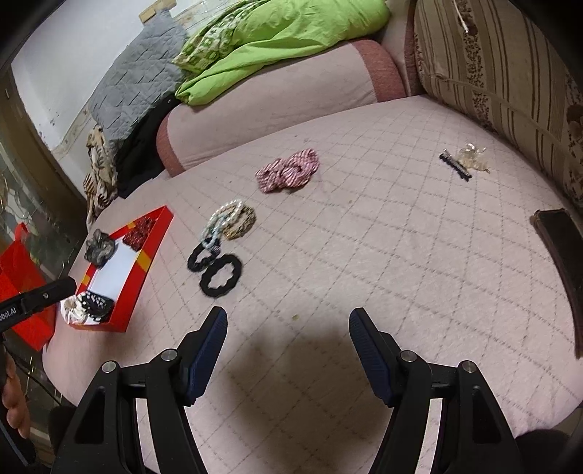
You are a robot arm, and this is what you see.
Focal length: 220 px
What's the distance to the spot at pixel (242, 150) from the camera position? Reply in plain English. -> About 50.7 centimeters from the camera.
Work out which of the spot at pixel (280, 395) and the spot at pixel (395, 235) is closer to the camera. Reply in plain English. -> The spot at pixel (280, 395).
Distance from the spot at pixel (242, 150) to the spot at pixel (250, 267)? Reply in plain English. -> Approximately 38.0 centimeters.
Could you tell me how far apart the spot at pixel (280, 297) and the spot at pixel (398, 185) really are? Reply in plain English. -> About 18.8 centimeters.
